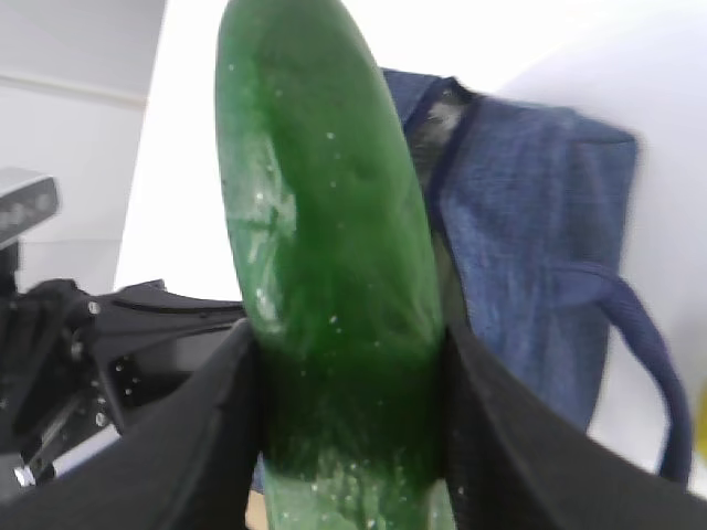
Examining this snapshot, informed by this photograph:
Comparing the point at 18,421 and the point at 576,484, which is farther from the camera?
the point at 18,421

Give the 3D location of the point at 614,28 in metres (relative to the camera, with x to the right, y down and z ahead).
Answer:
(0.155, -0.130, 0.327)

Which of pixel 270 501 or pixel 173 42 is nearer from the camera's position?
pixel 270 501

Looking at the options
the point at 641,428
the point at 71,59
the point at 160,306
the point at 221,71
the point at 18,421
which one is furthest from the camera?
the point at 71,59

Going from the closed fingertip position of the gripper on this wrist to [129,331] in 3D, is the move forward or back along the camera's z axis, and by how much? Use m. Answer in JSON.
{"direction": "forward", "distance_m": 0.111}

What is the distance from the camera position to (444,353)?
104mm

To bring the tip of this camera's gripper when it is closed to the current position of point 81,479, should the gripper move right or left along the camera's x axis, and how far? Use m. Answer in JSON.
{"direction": "left", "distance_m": 0.032}

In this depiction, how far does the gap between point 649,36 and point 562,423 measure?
311mm

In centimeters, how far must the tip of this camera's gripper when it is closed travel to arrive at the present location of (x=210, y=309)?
14.4

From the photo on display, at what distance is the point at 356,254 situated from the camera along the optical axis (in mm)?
94

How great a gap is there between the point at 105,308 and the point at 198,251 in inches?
13.88

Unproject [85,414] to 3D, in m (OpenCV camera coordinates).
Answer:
(-0.108, 0.068, 0.218)

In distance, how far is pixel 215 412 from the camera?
81mm

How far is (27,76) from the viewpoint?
3.517ft

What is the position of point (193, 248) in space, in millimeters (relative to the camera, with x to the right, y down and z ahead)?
(-177, 4, 593)

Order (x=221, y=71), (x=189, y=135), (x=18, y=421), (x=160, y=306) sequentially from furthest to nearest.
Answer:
(x=189, y=135) → (x=160, y=306) → (x=18, y=421) → (x=221, y=71)

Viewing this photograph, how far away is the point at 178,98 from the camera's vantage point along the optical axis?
1.958 ft

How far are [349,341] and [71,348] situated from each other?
0.571 feet

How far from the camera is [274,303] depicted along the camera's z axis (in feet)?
0.311

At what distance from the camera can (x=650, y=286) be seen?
320 mm

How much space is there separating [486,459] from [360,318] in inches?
1.18

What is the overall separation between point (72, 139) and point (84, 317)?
1071 millimetres

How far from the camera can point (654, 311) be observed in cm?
31.9

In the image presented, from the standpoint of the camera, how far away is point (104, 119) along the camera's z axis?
1200mm

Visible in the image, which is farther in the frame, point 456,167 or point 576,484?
point 456,167

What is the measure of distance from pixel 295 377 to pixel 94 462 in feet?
0.116

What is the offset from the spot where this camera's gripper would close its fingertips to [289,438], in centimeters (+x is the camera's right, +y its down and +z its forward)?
(-1.1, 1.0, -2.1)
